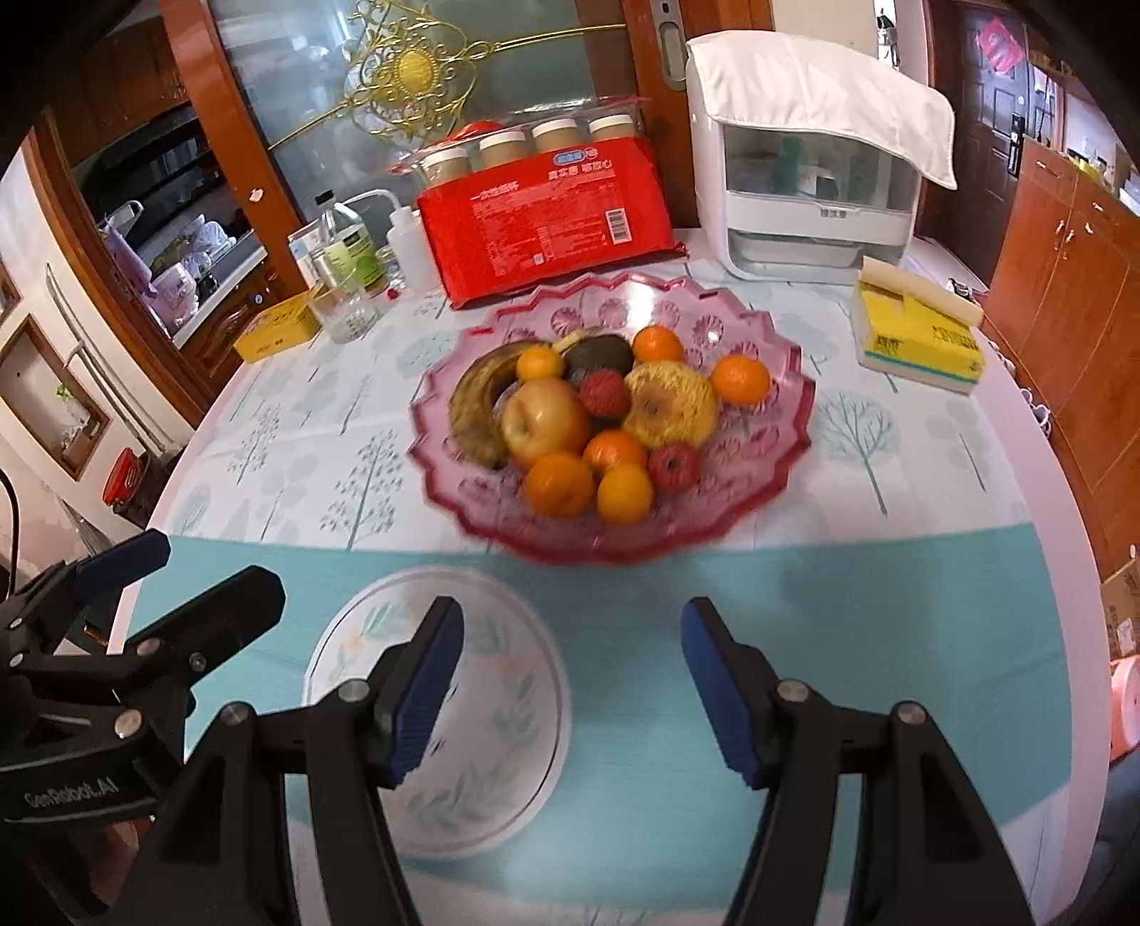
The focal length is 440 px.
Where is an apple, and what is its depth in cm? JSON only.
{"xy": [543, 419], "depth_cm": 26.6}
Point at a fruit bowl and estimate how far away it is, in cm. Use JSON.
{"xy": [749, 454], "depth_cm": 25.6}
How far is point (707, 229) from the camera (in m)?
0.44
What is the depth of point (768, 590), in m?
0.25
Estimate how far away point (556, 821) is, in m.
0.19
